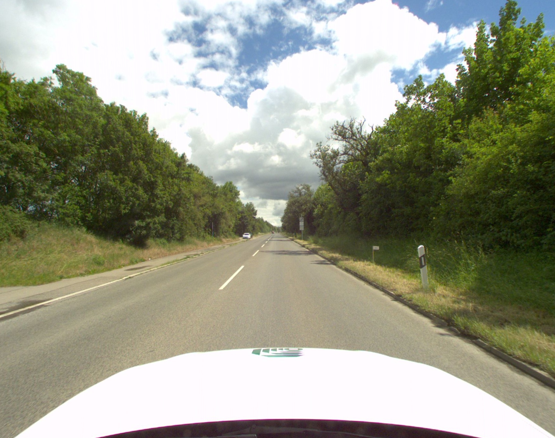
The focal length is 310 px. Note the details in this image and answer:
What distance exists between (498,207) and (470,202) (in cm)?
107

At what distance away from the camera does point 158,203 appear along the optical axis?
23071mm

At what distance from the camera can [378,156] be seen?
18.6 meters

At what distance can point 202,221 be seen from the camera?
1599 inches

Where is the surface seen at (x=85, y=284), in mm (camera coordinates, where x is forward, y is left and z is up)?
(10522, 6595, -2217)

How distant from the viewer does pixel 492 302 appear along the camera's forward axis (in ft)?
20.8

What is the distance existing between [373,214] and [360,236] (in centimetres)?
336

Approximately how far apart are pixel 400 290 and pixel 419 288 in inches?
15.7

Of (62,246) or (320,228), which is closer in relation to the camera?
(62,246)

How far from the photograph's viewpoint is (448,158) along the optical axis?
44.9 ft

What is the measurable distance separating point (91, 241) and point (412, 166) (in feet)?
61.9

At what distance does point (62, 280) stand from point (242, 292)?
7782 mm

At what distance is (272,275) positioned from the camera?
10661 millimetres

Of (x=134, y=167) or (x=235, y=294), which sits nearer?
(x=235, y=294)

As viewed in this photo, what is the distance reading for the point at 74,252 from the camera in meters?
15.3

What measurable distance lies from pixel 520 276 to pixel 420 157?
8.92 metres

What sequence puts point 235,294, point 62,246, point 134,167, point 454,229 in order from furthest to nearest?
point 134,167 → point 62,246 → point 454,229 → point 235,294

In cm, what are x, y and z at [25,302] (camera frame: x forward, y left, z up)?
(784, 647, -212)

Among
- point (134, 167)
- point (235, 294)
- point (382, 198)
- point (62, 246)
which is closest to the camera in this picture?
point (235, 294)

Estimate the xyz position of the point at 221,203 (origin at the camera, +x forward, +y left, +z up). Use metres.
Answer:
(43.04, 7.75, 2.06)

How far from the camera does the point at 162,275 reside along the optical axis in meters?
12.2

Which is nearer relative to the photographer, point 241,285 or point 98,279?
point 241,285

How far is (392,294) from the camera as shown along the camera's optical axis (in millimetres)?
7317
